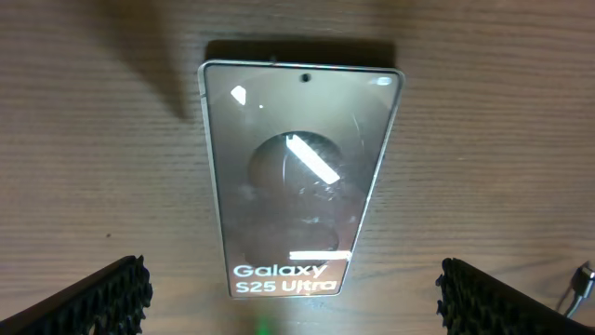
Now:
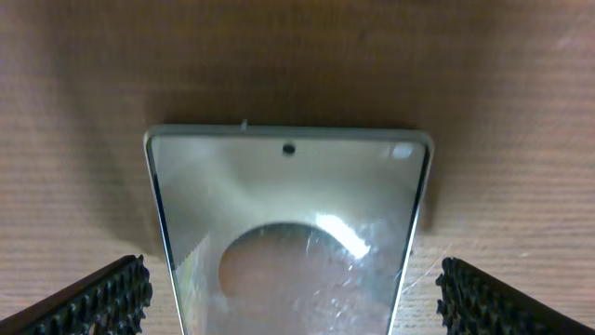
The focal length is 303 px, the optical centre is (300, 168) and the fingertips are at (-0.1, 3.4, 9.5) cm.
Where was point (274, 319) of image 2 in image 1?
[284, 203]
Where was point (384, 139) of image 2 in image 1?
[372, 71]
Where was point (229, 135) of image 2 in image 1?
[262, 67]
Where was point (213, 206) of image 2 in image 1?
[248, 119]
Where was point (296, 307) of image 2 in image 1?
[302, 194]
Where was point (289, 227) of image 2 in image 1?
[300, 135]
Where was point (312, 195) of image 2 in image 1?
[319, 112]
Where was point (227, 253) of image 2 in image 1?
[255, 154]
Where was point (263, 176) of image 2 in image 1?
[285, 97]
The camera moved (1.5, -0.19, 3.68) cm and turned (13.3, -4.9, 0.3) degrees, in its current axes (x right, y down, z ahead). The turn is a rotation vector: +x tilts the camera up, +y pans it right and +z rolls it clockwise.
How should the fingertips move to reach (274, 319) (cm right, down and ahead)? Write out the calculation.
Same point in image 1: (284, 203)
Lens distortion: small
Without the rotation = (284, 203) rotated by (-13.3, 4.9, -0.3) degrees = (310, 278)
Disparity in y = 278 - 319 = -41 px
Pixels from centre = 278 - 168 = 110 px
Depth = (focal length * move down - pixels from centre * move ahead) / disparity = (303 * (-0.19) - 110 * 3.68) / (-41) = (-57.57 - 404.8) / (-41) = -462.37 / (-41) = 11.3 cm
Right of the camera = (x - centre x) * depth / focal length = (274 - 300) * 11.3 / 303 = -1.0 cm
Down from the camera = (y - centre y) * depth / focal length = (319 - 168) * 11.3 / 303 = 5.6 cm
Offset = (right, down, depth) - fingertips = (-1.0, 5.6, 11.3) - (-0.1, 3.4, 9.5) = (-0.9, 2.2, 1.8) cm
Between the fingers? no
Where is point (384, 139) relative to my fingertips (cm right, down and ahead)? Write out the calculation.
Same point in image 1: (372, 71)
Lens distortion: small
Without the rotation = (372, 71) rotated by (-13.3, 4.9, -0.3) degrees = (396, 143)
Disparity in x = 396 - 384 = 12 px
Pixels from centre = 396 - 300 = 96 px
Depth = (focal length * move right - pixels from centre * move ahead) / disparity = (303 * 1.5 - 96 * 3.68) / 12 = (454.5 - 353.28) / 12 = 101.22 / 12 = 8.4 cm
Right of the camera = (x - centre x) * depth / focal length = (384 - 300) * 8.4 / 303 = 2.3 cm
Down from the camera = (y - centre y) * depth / focal length = (139 - 168) * 8.4 / 303 = -0.8 cm
Offset = (right, down, depth) - fingertips = (2.3, -0.8, 8.4) - (-0.1, 3.4, 9.5) = (2.4, -4.2, -1.1) cm
Between the fingers? no
